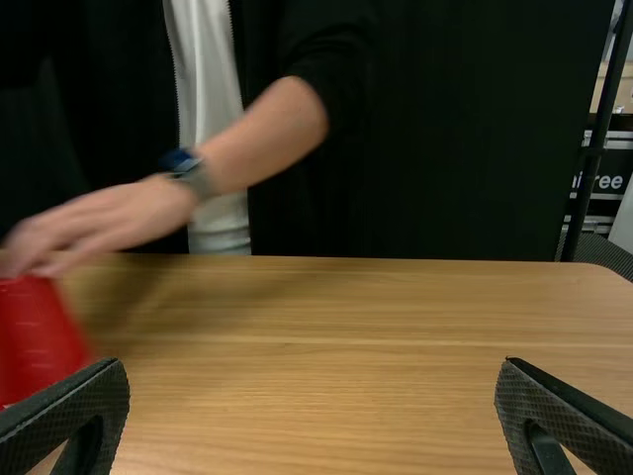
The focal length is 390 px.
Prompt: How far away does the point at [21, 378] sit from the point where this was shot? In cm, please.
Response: about 33.2 centimetres

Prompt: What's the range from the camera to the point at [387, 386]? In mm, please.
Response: about 367 millimetres

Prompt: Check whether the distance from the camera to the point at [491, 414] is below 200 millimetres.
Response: no

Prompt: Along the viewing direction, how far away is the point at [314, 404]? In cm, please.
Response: about 34.5 centimetres

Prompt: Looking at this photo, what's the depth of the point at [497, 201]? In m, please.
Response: about 0.888 metres

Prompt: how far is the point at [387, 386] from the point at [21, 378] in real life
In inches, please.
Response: about 12.9 inches

